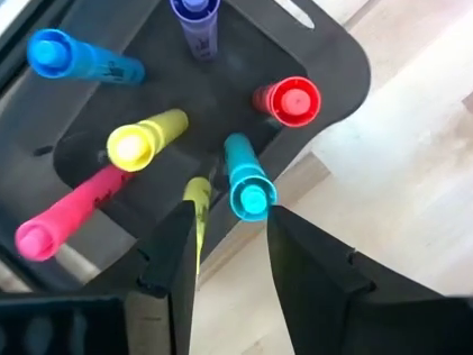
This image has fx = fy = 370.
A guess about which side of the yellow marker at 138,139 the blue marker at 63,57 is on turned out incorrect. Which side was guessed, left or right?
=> right
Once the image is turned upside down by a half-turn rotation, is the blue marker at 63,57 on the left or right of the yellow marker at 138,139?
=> right
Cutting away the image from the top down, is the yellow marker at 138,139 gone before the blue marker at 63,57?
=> no
